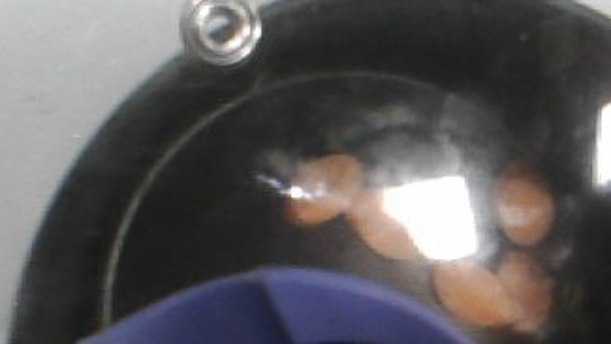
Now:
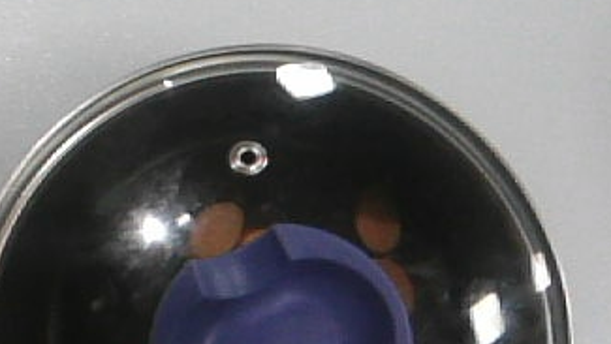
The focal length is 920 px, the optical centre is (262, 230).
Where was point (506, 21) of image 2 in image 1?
out of view
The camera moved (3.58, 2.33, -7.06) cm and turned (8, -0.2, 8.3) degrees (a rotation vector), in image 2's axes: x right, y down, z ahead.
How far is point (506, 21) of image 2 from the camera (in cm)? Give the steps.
Match in image 1: out of view, so can't triangulate
Depth ≈ 36.4 cm
